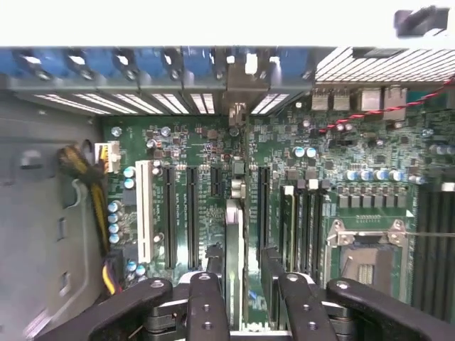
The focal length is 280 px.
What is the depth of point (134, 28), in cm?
8.8
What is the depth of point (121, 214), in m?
0.242
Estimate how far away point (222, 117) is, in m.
0.239
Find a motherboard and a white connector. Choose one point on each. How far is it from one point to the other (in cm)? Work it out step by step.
Motherboard: pixel (332, 188), depth ≈ 24.6 cm
White connector: pixel (144, 167), depth ≈ 22.9 cm
Difference in the image plane ≈ 16.1 cm
Depth difference = 24.6 - 22.9 = 1.7 cm
Total distance = √(difference in the image plane² + depth difference²) = √(16.1² + 1.7²) = 16.2 cm
